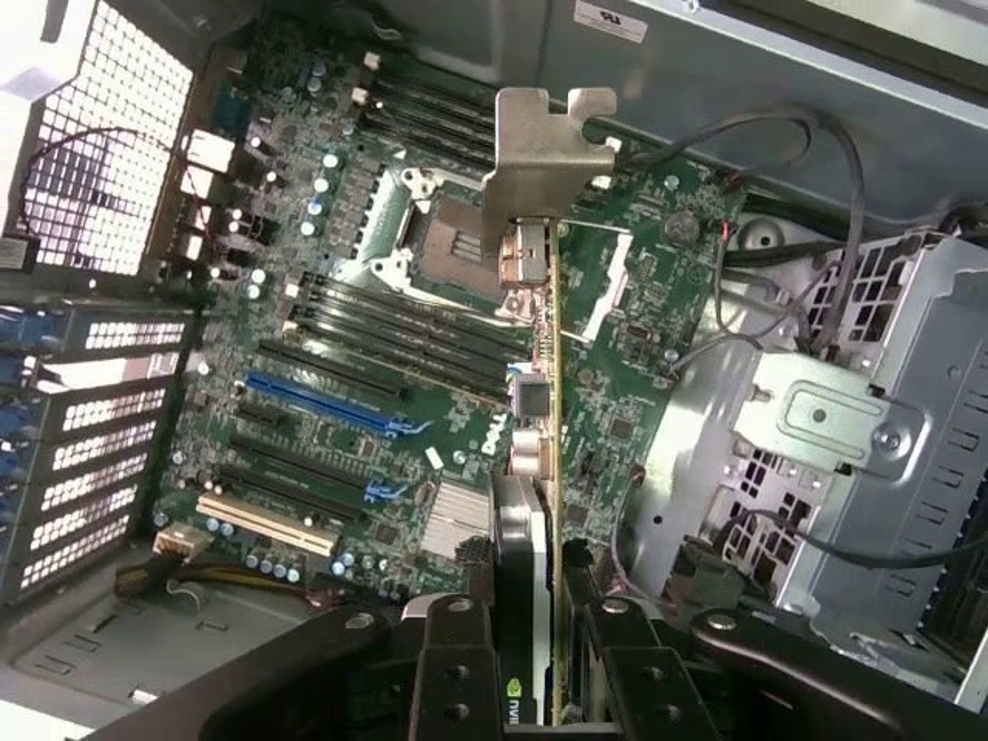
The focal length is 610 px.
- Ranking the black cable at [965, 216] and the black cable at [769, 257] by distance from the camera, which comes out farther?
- The black cable at [769, 257]
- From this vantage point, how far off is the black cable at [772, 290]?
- 37.3 cm
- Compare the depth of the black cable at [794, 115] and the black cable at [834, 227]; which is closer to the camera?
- The black cable at [794, 115]
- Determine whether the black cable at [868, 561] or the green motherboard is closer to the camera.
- The black cable
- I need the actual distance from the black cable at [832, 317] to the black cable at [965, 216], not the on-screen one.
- 9.0 cm
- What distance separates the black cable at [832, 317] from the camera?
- 28.2 cm
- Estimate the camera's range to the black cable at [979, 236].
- 28.2 cm
